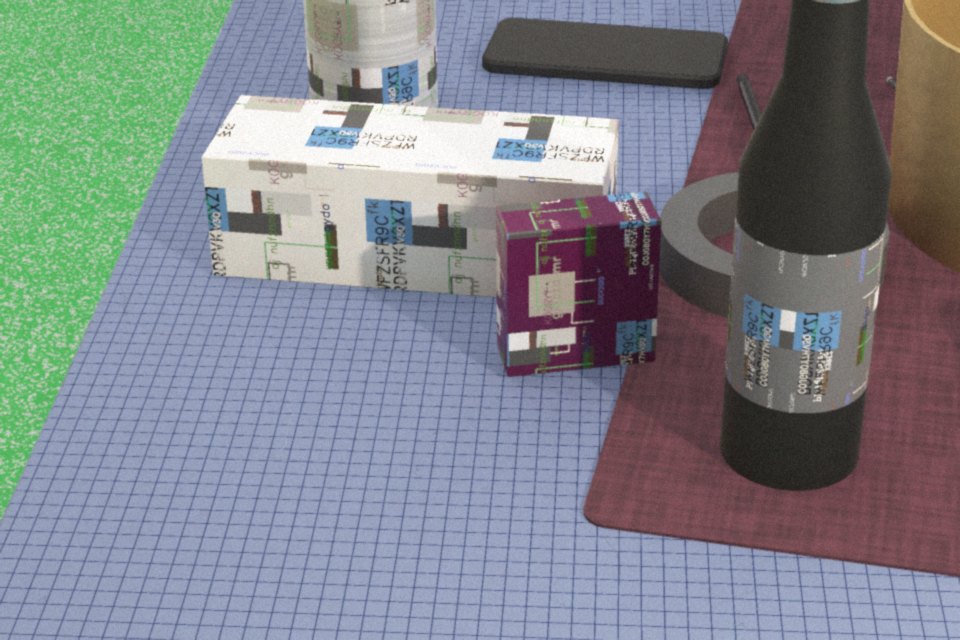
[INFO] sensor-to-box at 577,283 distance: 866 mm
[INFO] the box at 577,283 aperture needed: 73 mm
[INFO] the phone at 606,53 depth from viewpoint: 1170 mm
